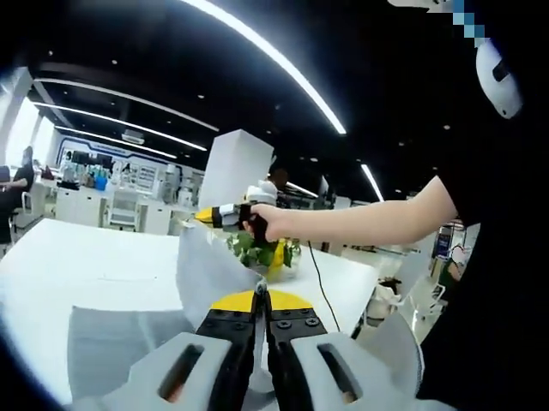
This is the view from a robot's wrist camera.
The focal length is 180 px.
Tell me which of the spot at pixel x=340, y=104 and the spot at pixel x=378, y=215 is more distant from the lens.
The spot at pixel x=340, y=104
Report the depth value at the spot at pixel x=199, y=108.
About 309 cm
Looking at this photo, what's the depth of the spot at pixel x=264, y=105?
About 283 cm
